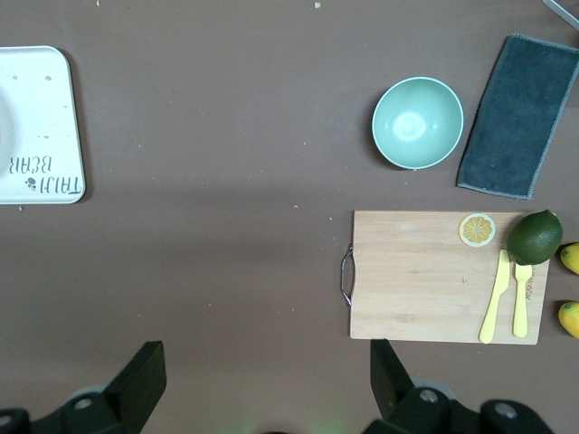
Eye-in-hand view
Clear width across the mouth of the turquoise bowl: 4.8 in
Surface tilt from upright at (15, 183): 88 deg
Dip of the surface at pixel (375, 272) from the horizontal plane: 1 deg
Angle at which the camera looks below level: 78 deg
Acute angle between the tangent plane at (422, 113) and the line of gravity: 71 deg
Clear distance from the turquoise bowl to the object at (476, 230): 4.4 in
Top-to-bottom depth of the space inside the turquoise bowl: 1.4 in
